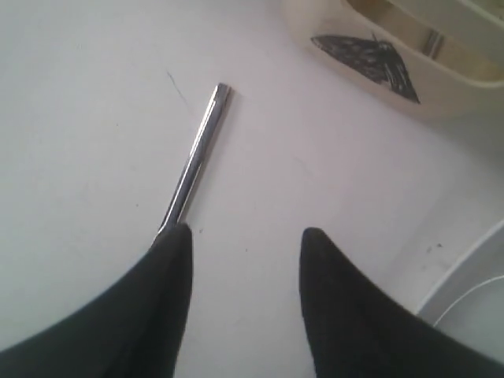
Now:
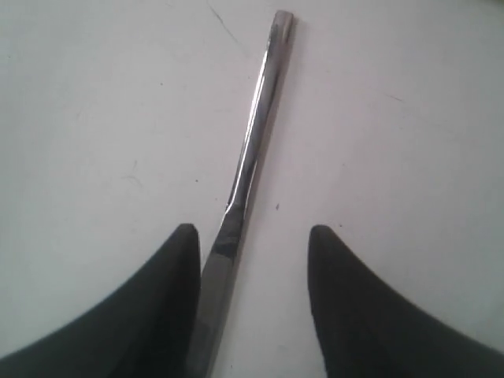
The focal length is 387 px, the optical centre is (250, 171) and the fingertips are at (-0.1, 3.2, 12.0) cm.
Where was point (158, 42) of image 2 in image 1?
[118, 92]
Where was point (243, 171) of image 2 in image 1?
[178, 200]
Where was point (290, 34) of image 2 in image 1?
[226, 102]
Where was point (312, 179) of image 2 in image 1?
[233, 212]
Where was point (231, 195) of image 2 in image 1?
[165, 219]
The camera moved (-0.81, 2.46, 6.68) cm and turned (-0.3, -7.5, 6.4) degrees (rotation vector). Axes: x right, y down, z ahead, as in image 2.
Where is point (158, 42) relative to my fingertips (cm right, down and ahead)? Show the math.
Same point in image 1: (118, 92)
Lens distortion: small
With the camera's turn undone = (118, 92) rotated by (0.3, 7.5, -6.4) degrees = (165, 105)
Parallax in y = 105 - 42 = 63 px
Pixels from centre = 105 - 171 = -66 px
Depth = (focal length * move down - pixels from centre * move ahead) / parallax = (387 * 2.46 - (-66) * 6.68) / 63 = (952.02 - (-440.88)) / 63 = 1392.9 / 63 = 22.1 cm
Right of the camera = (x - centre x) * depth / focal length = (158 - 250) * 22.1 / 387 = -5.3 cm
Down from the camera = (y - centre y) * depth / focal length = (42 - 171) * 22.1 / 387 = -7.4 cm
Offset = (right, down, depth) - fingertips = (-5.3, -7.4, 22.1) - (-0.1, 3.2, 12.0) = (-5.2, -10.6, 10.1) cm
Between the fingers? no
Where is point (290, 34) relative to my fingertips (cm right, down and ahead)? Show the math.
Same point in image 1: (226, 102)
Lens distortion: small
With the camera's turn undone = (226, 102) rotated by (0.3, 7.5, -6.4) degrees = (269, 100)
Parallax in y = 100 - 34 = 66 px
Pixels from centre = 100 - 171 = -71 px
Depth = (focal length * move down - pixels from centre * move ahead) / parallax = (387 * 2.46 - (-71) * 6.68) / 66 = (952.02 - (-474.28)) / 66 = 1426.3 / 66 = 21.6 cm
Right of the camera = (x - centre x) * depth / focal length = (290 - 250) * 21.6 / 387 = 2.2 cm
Down from the camera = (y - centre y) * depth / focal length = (34 - 171) * 21.6 / 387 = -7.6 cm
Offset = (right, down, depth) - fingertips = (2.2, -7.6, 21.6) - (-0.1, 3.2, 12.0) = (2.3, -10.8, 9.6) cm
Between the fingers? no
